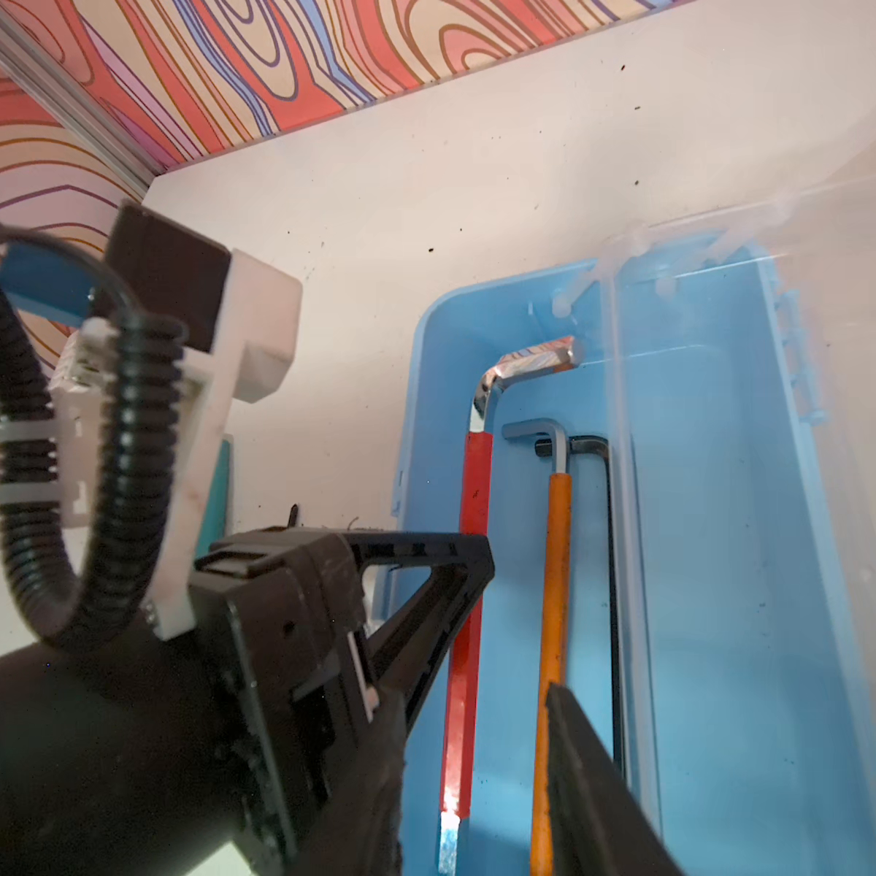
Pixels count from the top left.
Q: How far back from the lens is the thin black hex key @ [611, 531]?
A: Roughly 0.241 m
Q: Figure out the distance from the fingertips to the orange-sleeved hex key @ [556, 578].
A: Roughly 0.142 m
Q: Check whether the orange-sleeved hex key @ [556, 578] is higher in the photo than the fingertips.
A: Yes
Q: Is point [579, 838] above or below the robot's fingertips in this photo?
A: Below
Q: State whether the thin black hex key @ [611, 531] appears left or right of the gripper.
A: Right
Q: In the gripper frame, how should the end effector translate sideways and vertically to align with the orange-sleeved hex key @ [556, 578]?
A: Right 0.043 m / down 0.072 m
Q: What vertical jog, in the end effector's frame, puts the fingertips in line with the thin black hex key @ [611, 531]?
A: Down 0.060 m
